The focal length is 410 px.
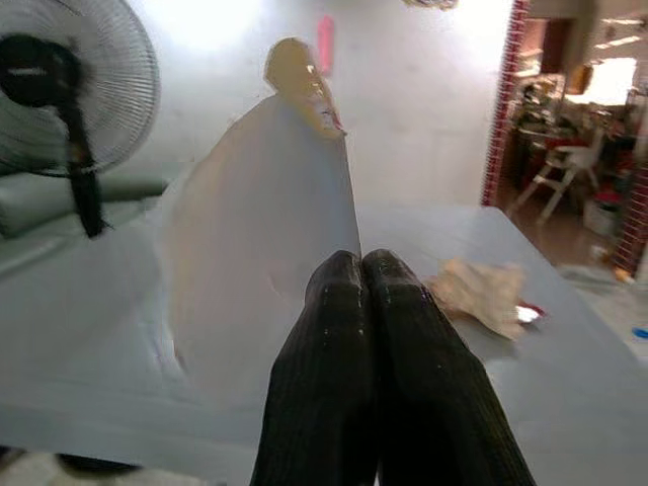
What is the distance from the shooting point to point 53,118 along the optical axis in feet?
2.921

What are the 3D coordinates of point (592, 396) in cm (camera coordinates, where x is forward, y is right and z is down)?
(36.1, 23.9, 13.9)

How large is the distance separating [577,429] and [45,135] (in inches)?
42.13

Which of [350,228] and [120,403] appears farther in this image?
[120,403]

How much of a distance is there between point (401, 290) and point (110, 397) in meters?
0.349

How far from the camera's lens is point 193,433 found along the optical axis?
30.4 cm

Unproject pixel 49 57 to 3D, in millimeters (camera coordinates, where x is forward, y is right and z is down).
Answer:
(806, -534, -356)

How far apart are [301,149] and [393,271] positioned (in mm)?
56

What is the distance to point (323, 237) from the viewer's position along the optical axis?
4.82 inches

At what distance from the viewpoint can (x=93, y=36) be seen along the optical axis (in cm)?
85.1

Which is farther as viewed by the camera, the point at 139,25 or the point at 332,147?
the point at 139,25

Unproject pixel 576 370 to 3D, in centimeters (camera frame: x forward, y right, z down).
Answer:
(39.6, 24.7, 12.7)

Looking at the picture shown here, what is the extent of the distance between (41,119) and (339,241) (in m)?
1.010

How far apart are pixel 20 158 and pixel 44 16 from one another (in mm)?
295

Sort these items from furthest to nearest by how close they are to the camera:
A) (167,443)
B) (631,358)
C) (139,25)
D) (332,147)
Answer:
(139,25)
(631,358)
(167,443)
(332,147)

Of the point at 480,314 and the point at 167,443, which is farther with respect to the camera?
the point at 480,314

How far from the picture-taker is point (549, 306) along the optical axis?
517 millimetres

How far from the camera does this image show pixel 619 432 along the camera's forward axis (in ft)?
1.055

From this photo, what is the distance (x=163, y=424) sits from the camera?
31.3 cm

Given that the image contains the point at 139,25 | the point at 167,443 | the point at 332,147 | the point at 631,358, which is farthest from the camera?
the point at 139,25

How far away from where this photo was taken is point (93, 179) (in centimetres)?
97.5

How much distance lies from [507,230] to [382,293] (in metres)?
0.859

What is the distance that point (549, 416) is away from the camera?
1.099 ft
